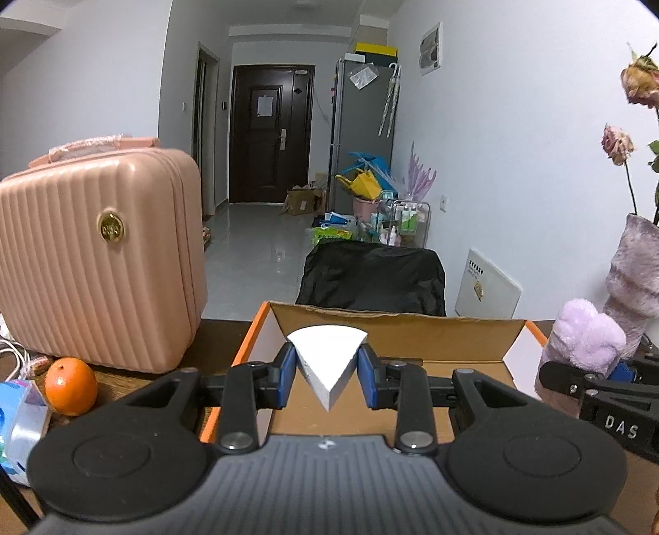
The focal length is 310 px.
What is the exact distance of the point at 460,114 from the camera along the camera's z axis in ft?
4.470

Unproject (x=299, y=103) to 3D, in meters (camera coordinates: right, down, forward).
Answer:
(-0.409, -2.474, 3.931)

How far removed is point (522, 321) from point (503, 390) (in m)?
0.318

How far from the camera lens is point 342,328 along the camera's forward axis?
160 mm

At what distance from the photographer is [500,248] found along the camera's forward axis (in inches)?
43.23

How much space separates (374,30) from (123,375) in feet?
12.270

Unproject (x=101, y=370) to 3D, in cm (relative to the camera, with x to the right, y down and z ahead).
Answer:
(-27.3, 11.5, 28.5)

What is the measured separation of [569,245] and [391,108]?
225.6 cm

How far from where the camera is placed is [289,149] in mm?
4219

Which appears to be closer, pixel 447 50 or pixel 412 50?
pixel 447 50

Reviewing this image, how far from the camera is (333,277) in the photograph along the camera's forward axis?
110.6cm

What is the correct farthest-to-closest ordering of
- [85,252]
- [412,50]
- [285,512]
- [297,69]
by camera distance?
[297,69], [412,50], [85,252], [285,512]

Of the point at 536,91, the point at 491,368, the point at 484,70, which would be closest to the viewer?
the point at 491,368

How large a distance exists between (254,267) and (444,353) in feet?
7.484

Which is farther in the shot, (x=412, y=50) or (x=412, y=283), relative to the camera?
(x=412, y=50)

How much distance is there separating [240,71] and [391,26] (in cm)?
227.3

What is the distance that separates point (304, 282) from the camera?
103.7cm

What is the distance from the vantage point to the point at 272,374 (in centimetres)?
10.6

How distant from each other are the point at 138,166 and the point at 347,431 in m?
0.298

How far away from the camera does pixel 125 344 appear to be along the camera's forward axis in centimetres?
26.3

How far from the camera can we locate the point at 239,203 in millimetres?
4435

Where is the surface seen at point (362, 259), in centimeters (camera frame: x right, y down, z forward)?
(12.2, -5.6, 108.8)
